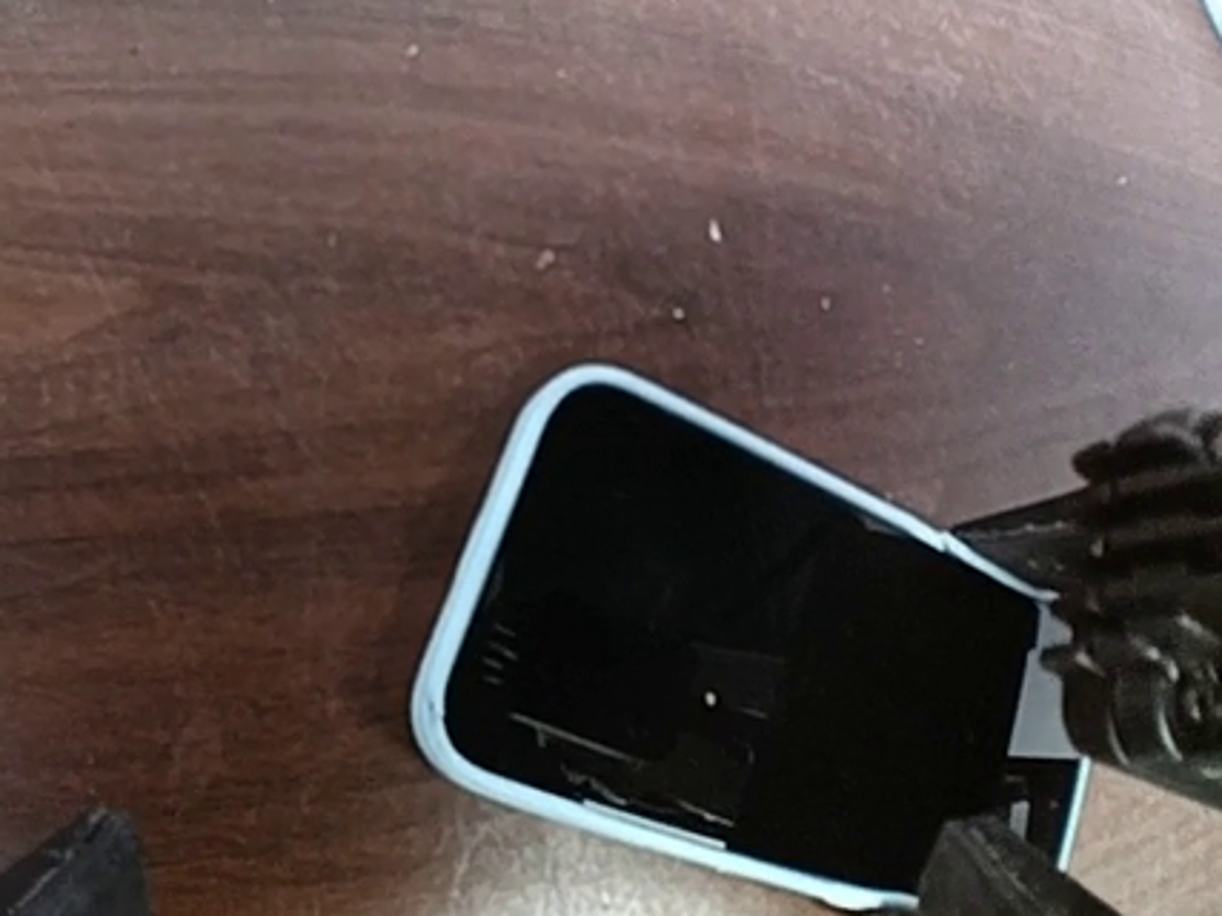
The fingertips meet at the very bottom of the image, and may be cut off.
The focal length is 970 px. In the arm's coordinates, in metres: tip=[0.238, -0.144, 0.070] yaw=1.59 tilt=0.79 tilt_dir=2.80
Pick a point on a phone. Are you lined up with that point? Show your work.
Phone: pixel (711, 656)
Where the gripper would land if lowered straight down: (417, 811)
Gap right in the image ≈ 0.049 m
Gap up in the image ≈ 0.026 m
Image right, in the arm's axes = (cos(yaw), sin(yaw)) = (cos(1.59), sin(1.59)) = (-0.019, 1.000)
Image up, in the arm's axes = (-sin(yaw), cos(yaw)) = (-1.000, -0.019)
Move = gap right × image right + gap up × image up = 0.049 × (-0.019, 1.000) + 0.026 × (-1.000, -0.019) = (-0.027, 0.049) m
New position = tip + move = (0.238, -0.144) + (-0.027, 0.049) = (0.211, -0.095) m
Distance to move = √((-0.027)² + 0.049²) = 0.056 m
Lined up (within 0.02 m)? 0.056 ≥ 0.02, so no
